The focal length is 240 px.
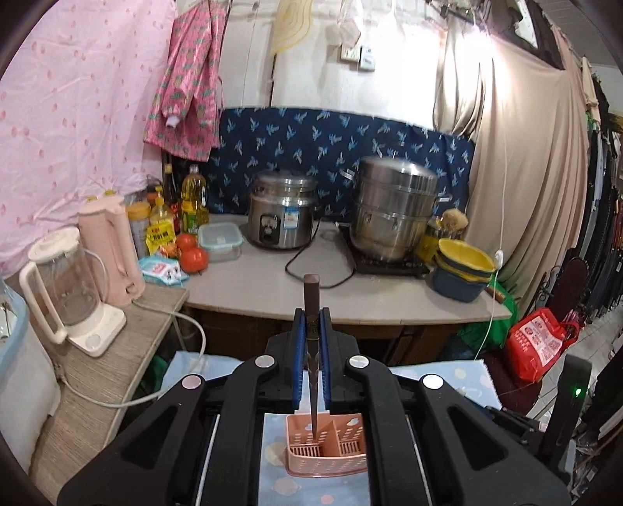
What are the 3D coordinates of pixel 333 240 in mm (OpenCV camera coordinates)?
(90, -49, 996)

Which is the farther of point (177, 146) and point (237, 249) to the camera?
point (177, 146)

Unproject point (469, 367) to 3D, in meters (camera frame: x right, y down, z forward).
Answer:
(0.408, 0.298, 0.467)

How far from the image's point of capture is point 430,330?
790 mm

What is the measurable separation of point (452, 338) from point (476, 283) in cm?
36.8

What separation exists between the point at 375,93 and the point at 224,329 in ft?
3.91

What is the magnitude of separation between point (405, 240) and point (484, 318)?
0.39 meters

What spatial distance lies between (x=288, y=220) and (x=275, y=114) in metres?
0.48

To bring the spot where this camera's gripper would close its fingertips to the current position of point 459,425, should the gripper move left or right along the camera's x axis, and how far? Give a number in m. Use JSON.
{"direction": "right", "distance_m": 0.044}

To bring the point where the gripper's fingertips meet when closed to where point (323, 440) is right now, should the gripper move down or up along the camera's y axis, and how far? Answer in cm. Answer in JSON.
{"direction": "down", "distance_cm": 25.8}

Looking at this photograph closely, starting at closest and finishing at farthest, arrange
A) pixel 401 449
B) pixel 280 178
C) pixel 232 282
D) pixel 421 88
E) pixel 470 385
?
pixel 401 449 < pixel 470 385 < pixel 232 282 < pixel 280 178 < pixel 421 88

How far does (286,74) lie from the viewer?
883mm

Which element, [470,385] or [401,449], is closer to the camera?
[401,449]

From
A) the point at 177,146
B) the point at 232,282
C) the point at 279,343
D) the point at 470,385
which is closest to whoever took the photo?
the point at 279,343

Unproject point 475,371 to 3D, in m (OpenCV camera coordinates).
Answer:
(0.420, 0.306, 0.452)

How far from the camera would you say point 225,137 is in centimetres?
91.7

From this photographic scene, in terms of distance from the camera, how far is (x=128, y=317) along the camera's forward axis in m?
0.42

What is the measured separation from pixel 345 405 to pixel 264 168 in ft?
3.42

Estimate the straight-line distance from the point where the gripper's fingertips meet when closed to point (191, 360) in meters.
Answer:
0.44

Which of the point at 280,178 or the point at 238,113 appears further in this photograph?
the point at 238,113

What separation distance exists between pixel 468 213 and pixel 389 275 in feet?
1.81

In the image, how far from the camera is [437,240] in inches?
34.03

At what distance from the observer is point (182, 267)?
0.64 m

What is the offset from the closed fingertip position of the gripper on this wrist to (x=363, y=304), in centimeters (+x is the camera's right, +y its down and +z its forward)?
(14.3, 10.8, 51.2)

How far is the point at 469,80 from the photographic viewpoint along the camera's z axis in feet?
2.36

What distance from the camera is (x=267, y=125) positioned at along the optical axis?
0.90m

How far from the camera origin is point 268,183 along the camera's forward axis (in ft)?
2.47
